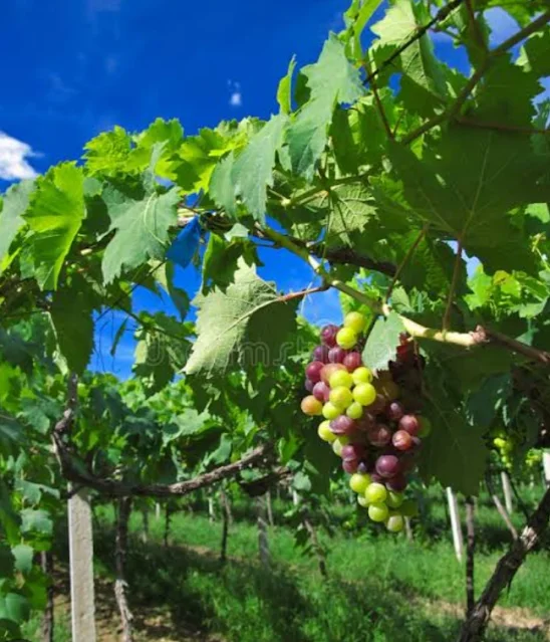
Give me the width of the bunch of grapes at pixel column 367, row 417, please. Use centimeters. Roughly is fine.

About 11cm.

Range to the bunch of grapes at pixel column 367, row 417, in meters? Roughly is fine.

About 1.10m.

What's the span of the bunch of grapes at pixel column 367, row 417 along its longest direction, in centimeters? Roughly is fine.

About 23cm.

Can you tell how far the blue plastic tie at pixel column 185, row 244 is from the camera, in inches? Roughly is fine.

About 47in.

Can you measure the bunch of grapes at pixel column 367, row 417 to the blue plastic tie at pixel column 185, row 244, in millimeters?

About 284mm.

